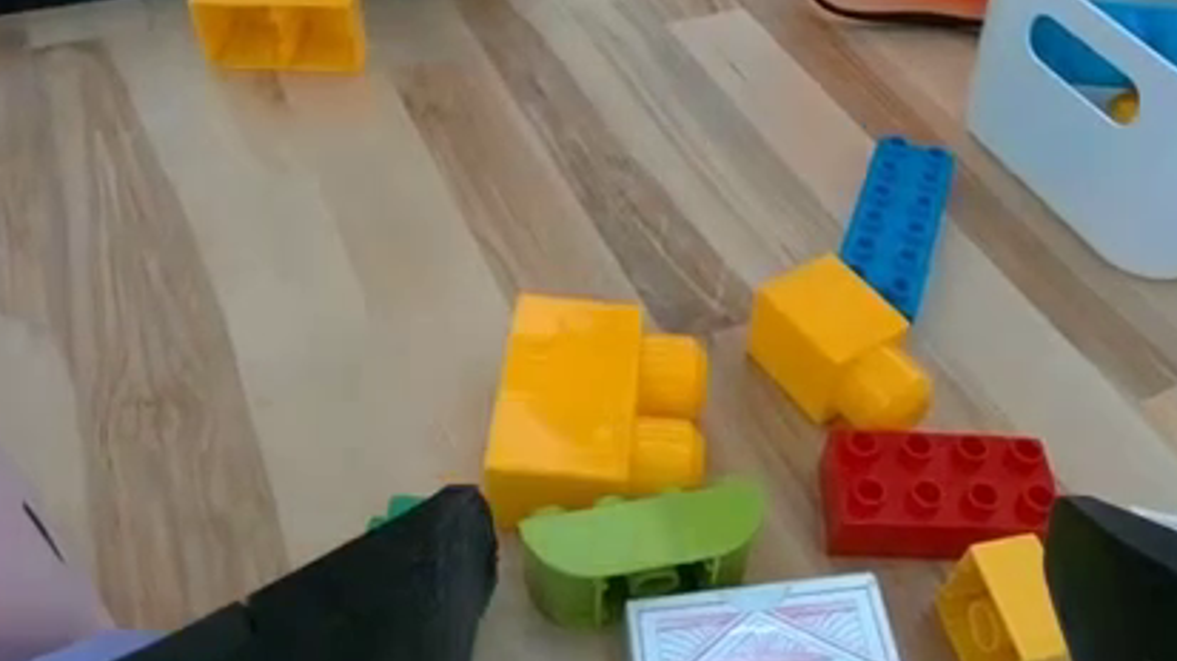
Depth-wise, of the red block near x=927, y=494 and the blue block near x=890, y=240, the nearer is the red block.
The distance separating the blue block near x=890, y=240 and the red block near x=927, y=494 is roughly 4.5 inches.
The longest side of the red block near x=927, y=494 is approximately 2.6 inches.
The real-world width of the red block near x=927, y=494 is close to 1.4 inches.
